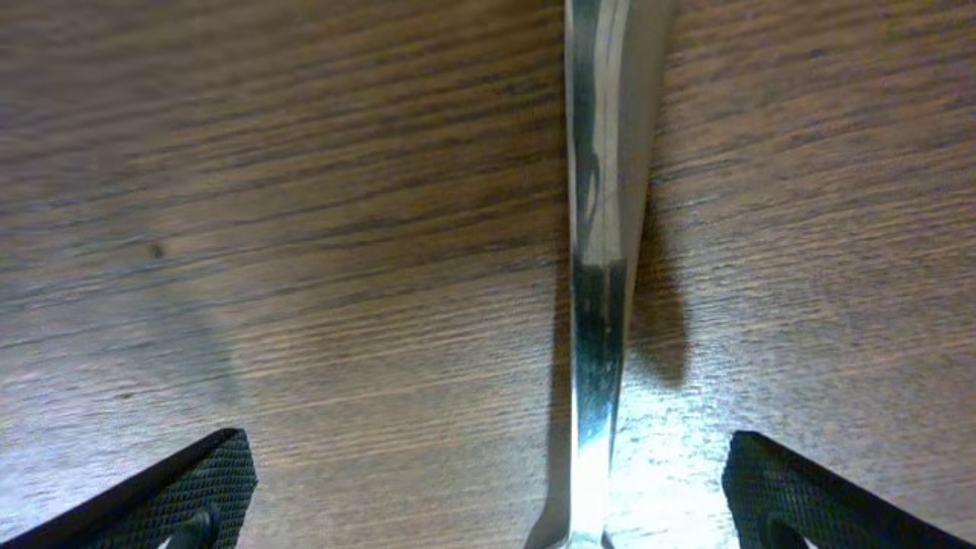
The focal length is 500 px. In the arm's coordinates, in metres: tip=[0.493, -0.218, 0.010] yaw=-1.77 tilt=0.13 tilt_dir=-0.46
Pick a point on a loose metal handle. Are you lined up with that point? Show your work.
Loose metal handle: pixel (598, 307)
Where the gripper would land: (480, 409)
Error right in the picture ≈ 0.024 m
Error up in the picture ≈ 0.024 m
Picture right, in the arm's axes = (cos(yaw), sin(yaw)) = (cos(-1.77), sin(-1.77)) = (-0.198, -0.980)
Picture up, in the arm's axes = (-sin(yaw), cos(yaw)) = (0.980, -0.198)
Move = error right · picture right + error up · picture up = 0.024 · (-0.198, -0.980) + 0.024 · (0.980, -0.198) = (0.019, -0.028) m
Goal = tip + move = (0.493, -0.218) + (0.019, -0.028) = (0.512, -0.246) m
Length of the move = √(0.019² + (-0.028)²) = 0.034 m
Lined up (within 0.02 m)? 0.034 ≥ 0.02, so no
